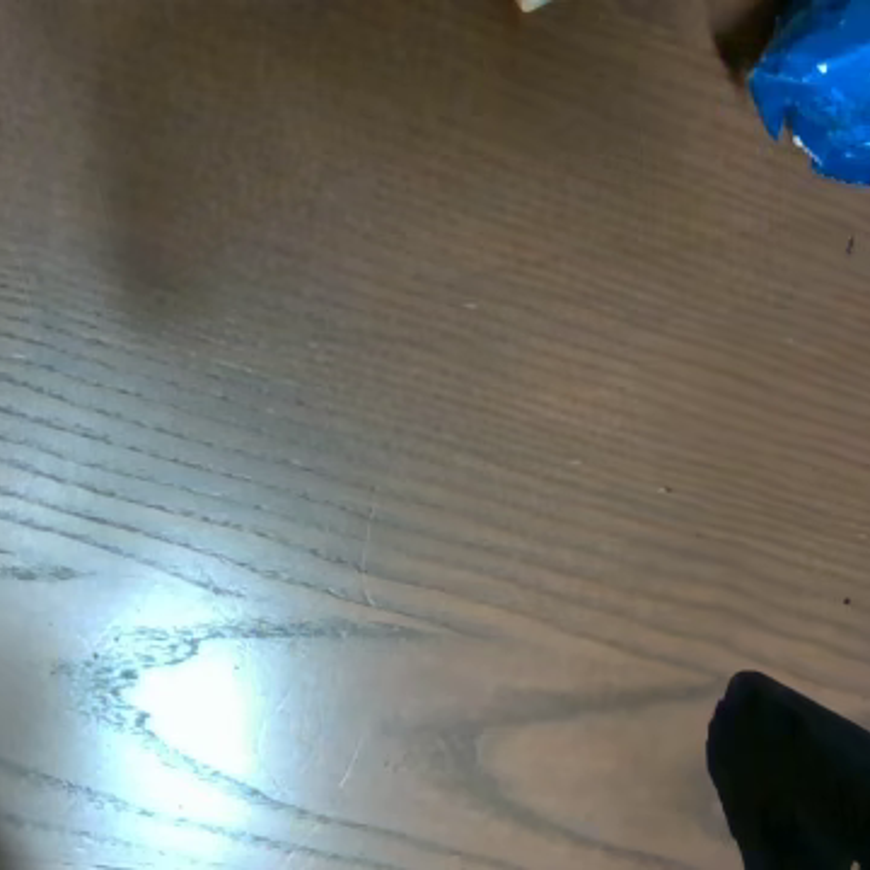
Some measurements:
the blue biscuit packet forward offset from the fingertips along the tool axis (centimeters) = 13.3
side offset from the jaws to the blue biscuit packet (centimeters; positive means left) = -12.6
